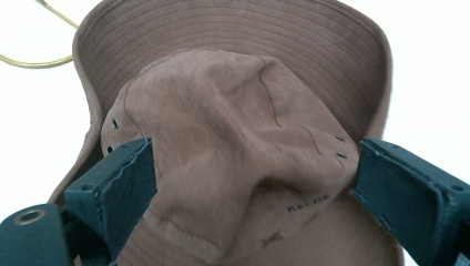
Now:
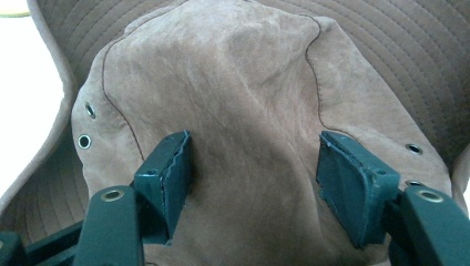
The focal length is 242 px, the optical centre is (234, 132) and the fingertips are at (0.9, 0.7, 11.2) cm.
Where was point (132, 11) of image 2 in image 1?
[138, 59]
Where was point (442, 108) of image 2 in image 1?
[361, 114]
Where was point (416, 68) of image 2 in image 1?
[341, 88]
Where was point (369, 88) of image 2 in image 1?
[308, 102]
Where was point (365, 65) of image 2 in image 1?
[303, 87]
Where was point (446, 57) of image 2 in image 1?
[357, 79]
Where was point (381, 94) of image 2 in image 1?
[317, 107]
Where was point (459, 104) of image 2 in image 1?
[370, 110]
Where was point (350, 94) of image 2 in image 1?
[295, 106]
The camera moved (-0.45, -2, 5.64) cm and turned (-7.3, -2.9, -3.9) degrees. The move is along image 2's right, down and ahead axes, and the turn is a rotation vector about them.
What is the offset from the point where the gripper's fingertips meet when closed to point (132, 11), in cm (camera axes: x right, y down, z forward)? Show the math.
Match in image 1: (138, 59)
Lens distortion: small
Without the rotation = (138, 59) rotated by (7.3, 2.9, 3.9) degrees = (154, 19)
Disparity in x = 154 - 132 = 22 px
Pixels from centre = 154 - 234 = -80 px
Depth = (focal length * move right - pixels from centre * move ahead) / disparity = (242 * (-0.45) - (-80) * 5.64) / 22 = (-108.9 - (-451.2)) / 22 = 342.3 / 22 = 15.6 cm
Right of the camera = (x - centre x) * depth / focal length = (132 - 234) * 15.6 / 242 = -6.6 cm
Down from the camera = (y - centre y) * depth / focal length = (11 - 132) * 15.6 / 242 = -7.8 cm
Offset = (right, down, depth) - fingertips = (-6.6, -7.8, 15.6) - (0.9, 0.7, 11.2) = (-7.5, -8.5, 4.4) cm
Between the fingers? no
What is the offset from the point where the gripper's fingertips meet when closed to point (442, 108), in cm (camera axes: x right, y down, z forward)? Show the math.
Match in image 1: (361, 114)
Lens distortion: small
Without the rotation = (361, 114) rotated by (7.3, 2.9, 3.9) degrees = (381, 91)
Disparity in x = 381 - 442 = -61 px
Pixels from centre = 381 - 234 = 147 px
Depth = (focal length * move right - pixels from centre * move ahead) / disparity = (242 * (-0.45) - 147 * 5.64) / (-61) = (-108.9 - 829.08) / (-61) = -937.98 / (-61) = 15.4 cm
Right of the camera ~ 13.4 cm
Down from the camera ~ -1.6 cm
Offset = (right, down, depth) - fingertips = (13.4, -1.6, 15.4) - (0.9, 0.7, 11.2) = (12.5, -2.3, 4.2) cm
Between the fingers? no
